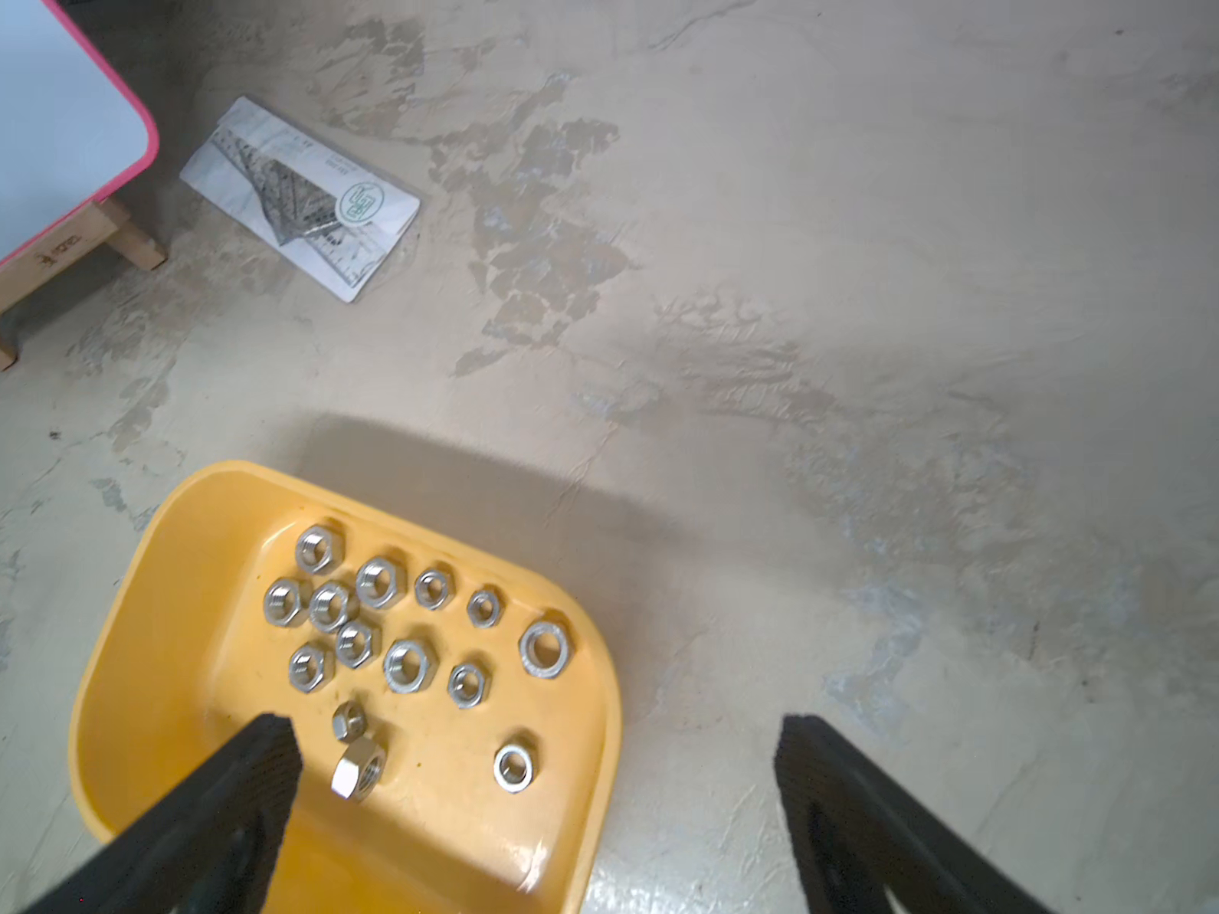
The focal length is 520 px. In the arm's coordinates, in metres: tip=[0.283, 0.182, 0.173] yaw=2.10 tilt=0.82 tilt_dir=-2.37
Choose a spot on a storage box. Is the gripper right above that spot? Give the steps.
Storage box: pixel (142, 635)
Spot straight below the gripper: (606, 700)
Offset right in the image ~ -0.244 m
Offset up in the image ~ 0.020 m
Image right, in the arm's axes = (cos(yaw), sin(yaw)) = (cos(2.10), sin(2.10)) = (-0.505, 0.863)
Image up, in the arm's axes = (-sin(yaw), cos(yaw)) = (-0.863, -0.505)
Move = offset right * image right + offset up * image up = -0.244 * (-0.505, 0.863) + 0.020 * (-0.863, -0.505) = (0.106, -0.221) m
Target = tip + move = (0.283, 0.182) + (0.106, -0.221) = (0.389, -0.039) m
Length of the move = sqrt(0.106**2 + (-0.221)**2) = 0.245 m
Lined up (within 0.02 m)? 0.245 >= 0.02, so no
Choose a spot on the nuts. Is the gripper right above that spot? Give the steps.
Nuts: pixel (409, 662)
Spot straight below the gripper: (606, 700)
Offset right in the image ~ -0.113 m
Offset up in the image ~ 0.008 m
Image right, in the arm's axes = (cos(yaw), sin(yaw)) = (cos(2.10), sin(2.10)) = (-0.505, 0.863)
Image up, in the arm's axes = (-sin(yaw), cos(yaw)) = (-0.863, -0.505)
Move = offset right * image right + offset up * image up = -0.113 * (-0.505, 0.863) + 0.008 * (-0.863, -0.505) = (0.050, -0.102) m
Target = tip + move = (0.283, 0.182) + (0.050, -0.102) = (0.333, 0.080) m
Length of the move = sqrt(0.050**2 + (-0.102)**2) = 0.114 m
Lined up (within 0.02 m)? 0.114 >= 0.02, so no
